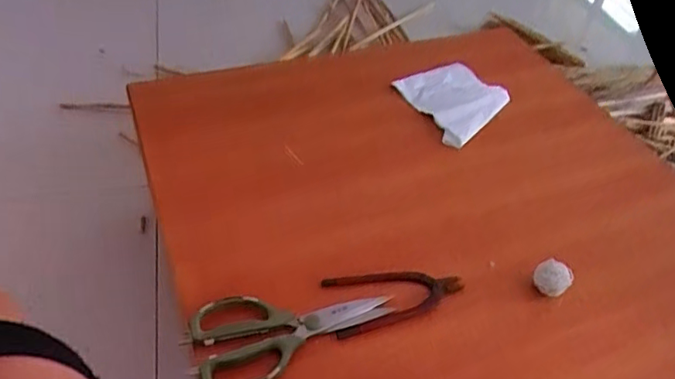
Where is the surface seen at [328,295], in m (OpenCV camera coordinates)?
(-0.010, 0.113, 0.615)

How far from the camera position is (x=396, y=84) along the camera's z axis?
85.9 centimetres

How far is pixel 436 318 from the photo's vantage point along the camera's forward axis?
0.59m

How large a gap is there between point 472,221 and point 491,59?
36.4cm

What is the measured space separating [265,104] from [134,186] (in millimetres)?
312

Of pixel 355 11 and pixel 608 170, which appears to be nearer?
pixel 608 170

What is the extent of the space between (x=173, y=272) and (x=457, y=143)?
1.356 feet

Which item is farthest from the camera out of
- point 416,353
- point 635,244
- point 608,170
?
point 608,170

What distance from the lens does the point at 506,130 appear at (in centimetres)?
81.9

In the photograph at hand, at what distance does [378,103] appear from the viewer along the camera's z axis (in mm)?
814

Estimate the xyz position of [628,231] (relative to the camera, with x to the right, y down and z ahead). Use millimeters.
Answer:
(361, 52, 712)

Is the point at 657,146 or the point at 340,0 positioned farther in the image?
the point at 340,0

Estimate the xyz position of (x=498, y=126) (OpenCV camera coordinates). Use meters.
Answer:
(0.231, -0.091, 0.825)

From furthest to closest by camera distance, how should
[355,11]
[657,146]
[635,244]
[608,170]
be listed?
1. [355,11]
2. [657,146]
3. [608,170]
4. [635,244]

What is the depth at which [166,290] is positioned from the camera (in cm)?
66.8

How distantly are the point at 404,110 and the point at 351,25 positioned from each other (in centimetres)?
71.9

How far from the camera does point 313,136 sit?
776mm

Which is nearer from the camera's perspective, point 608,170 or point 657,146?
point 608,170

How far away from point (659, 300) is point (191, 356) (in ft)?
1.68

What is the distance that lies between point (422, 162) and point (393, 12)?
44.77 inches

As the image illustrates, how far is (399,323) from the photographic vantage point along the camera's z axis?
0.58 meters

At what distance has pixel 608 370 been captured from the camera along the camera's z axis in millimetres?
571

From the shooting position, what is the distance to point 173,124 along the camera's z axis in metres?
0.77
